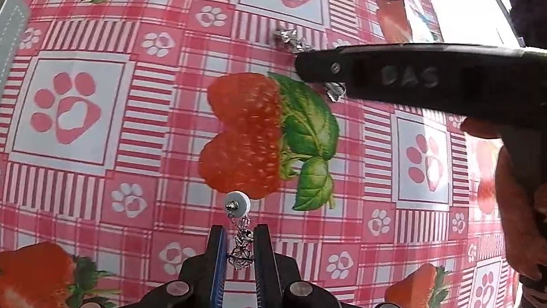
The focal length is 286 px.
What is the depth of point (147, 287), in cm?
13.7
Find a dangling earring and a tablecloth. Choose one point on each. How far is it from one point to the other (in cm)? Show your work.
Dangling earring: at (240, 233), depth ≈ 12.6 cm
Tablecloth: at (81, 108), depth ≈ 14.4 cm
Offset across the image ≈ 11.1 cm
Depth offset = 14.4 − 12.6 = 1.8 cm
Distance = √(offset across the image² + depth offset²) = √(11.1² + 1.8²) = 11.2 cm
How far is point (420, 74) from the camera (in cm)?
6.7
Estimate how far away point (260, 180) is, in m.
0.160
